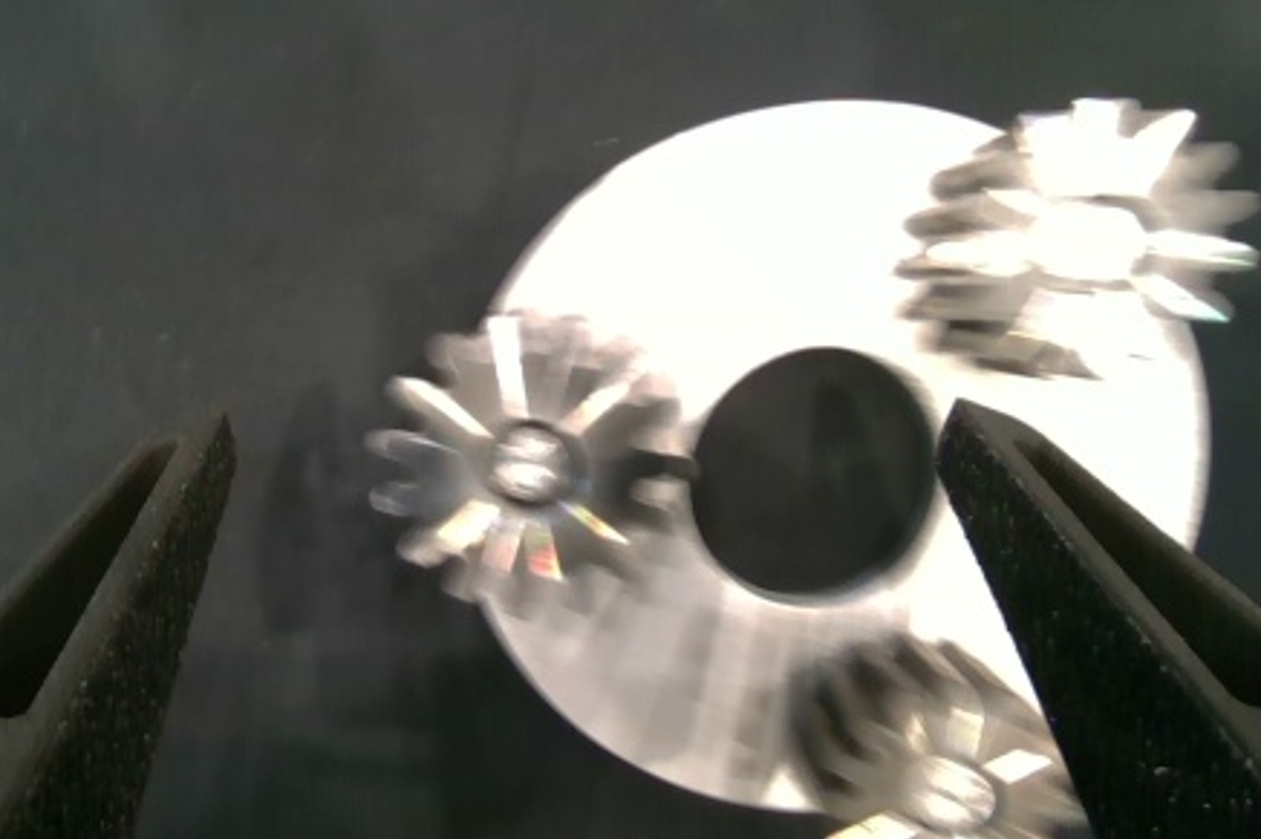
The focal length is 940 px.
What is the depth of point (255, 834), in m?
0.21
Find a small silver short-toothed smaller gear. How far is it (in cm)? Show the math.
Pixel: (1074, 223)
Opposite edges: (1028, 117), (1122, 350)
Size in pixels = sqrt((1122 - 1028)^2 + (350 - 117)^2) = 251 px
Real size: about 3.9 cm
Distance from the camera = focal length * real size / size in pixels = 940 * 3.9 / 251 = 14.6 cm
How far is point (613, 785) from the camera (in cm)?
20.0
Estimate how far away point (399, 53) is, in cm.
17.7
